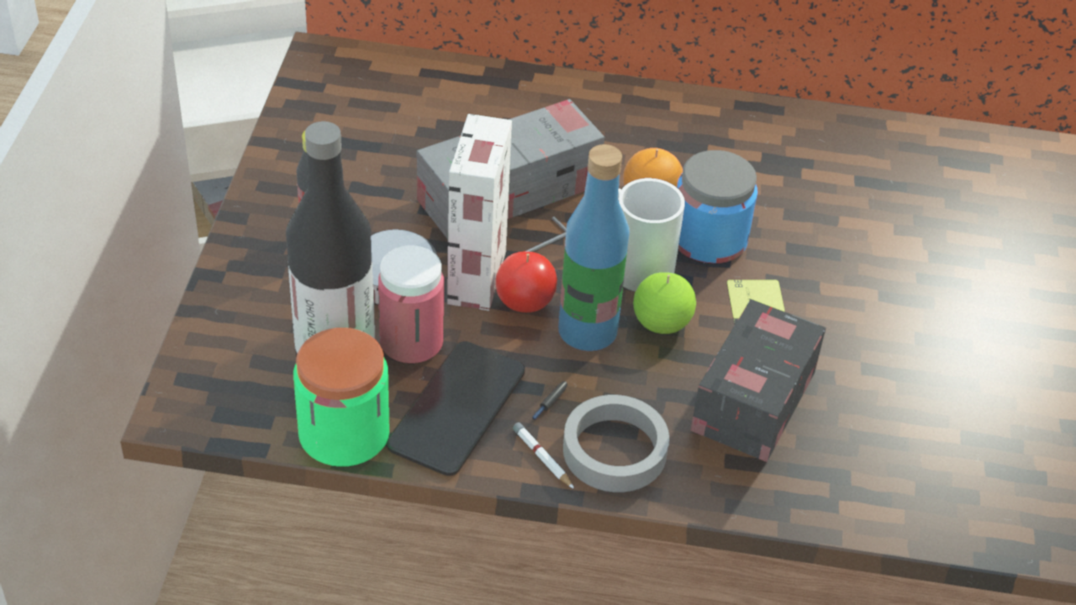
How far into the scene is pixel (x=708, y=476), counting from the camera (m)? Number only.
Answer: 1.55
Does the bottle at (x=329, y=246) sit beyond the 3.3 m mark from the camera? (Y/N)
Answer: N
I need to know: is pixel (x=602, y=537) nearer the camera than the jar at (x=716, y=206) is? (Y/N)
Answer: N
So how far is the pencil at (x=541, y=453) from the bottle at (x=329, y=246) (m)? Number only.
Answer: 0.28
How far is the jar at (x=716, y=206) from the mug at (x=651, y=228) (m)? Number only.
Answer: 0.08
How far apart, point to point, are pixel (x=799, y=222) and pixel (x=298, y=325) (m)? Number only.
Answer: 0.58
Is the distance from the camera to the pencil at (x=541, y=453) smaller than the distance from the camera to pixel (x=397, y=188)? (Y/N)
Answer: Y
